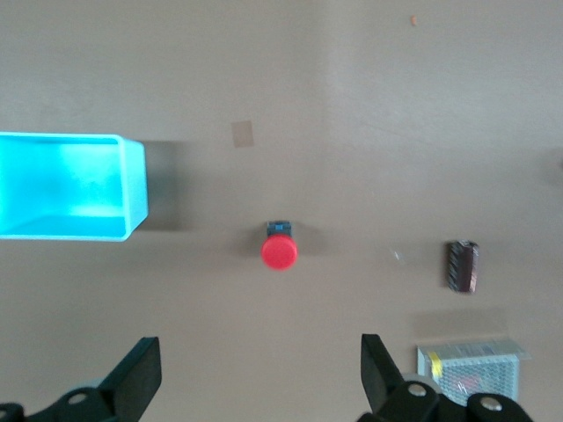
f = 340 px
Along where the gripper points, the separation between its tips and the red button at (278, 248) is 19.4 centimeters.
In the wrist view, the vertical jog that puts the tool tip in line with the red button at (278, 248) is 1.0 centimeters up.
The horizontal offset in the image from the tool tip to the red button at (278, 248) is 0.4 centimeters right.
